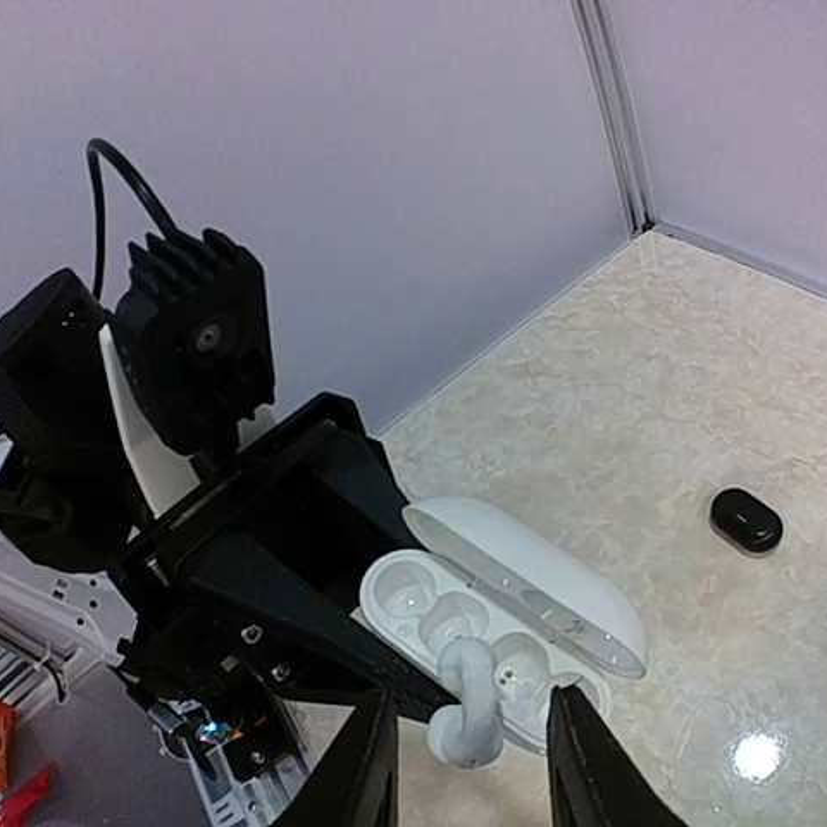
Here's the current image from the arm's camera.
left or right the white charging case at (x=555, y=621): Right.
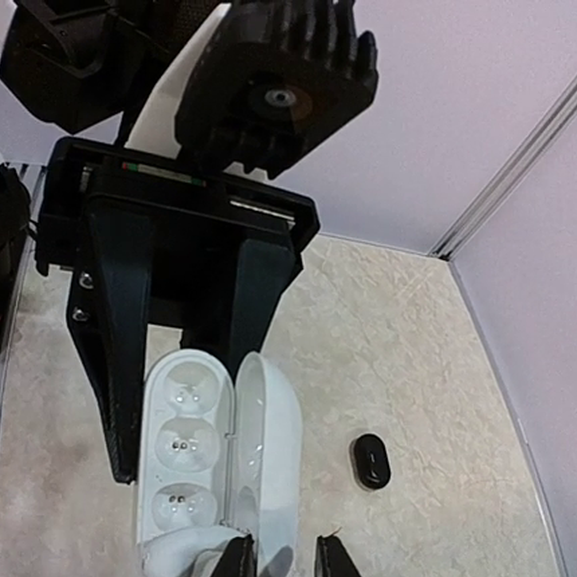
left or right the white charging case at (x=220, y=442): Left.
